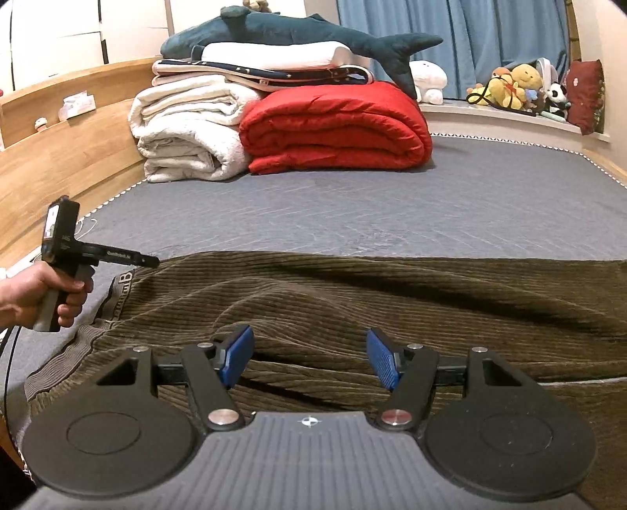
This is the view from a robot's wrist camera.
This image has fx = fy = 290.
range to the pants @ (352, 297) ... 352 mm
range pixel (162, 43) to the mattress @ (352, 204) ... 1501 mm
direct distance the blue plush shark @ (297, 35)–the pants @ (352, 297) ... 990 mm
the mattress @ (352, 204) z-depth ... 625 mm
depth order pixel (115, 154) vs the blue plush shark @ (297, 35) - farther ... Pixel (115, 154)
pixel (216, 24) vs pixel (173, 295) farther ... Pixel (216, 24)
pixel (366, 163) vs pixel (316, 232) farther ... Pixel (366, 163)
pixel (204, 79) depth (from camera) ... 856 mm
